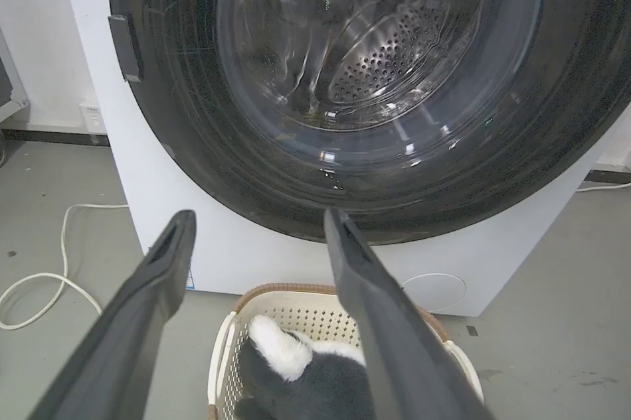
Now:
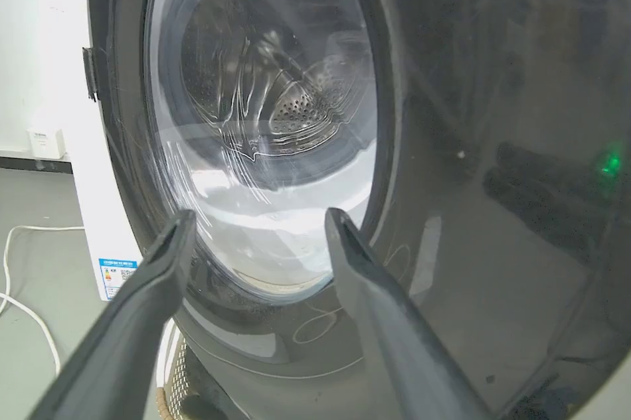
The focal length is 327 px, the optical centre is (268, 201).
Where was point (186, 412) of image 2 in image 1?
[241, 416]
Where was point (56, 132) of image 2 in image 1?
[100, 107]
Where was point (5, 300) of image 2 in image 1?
[63, 281]
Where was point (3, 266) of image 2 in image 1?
[61, 246]
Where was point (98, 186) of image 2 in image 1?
[142, 173]
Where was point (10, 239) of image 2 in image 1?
[67, 218]
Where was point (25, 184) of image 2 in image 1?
[81, 160]
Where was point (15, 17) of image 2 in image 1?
out of view
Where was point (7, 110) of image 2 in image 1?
[59, 85]
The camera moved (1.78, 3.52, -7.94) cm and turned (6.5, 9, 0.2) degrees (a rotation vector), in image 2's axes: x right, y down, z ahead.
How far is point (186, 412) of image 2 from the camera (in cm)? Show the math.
In image 1: (241, 416)
Lens distortion: small
With the camera's turn undone = (241, 416) rotated by (-6.5, -9, -0.2) degrees = (184, 481)
Parallax in y = 481 - 412 = 69 px
Pixels from centre = 481 - 201 = 280 px
Depth = (focal length * move down - pixels from centre * move ahead) / parallax = (327 * 3.52 - 280 * (-7.94)) / 69 = (1151.04 - (-2223.2)) / 69 = 3374.24 / 69 = 48.9 cm
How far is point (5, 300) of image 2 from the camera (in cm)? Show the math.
In image 1: (63, 281)
Lens distortion: too large to triangulate
Depth by eye: about 64.7 cm
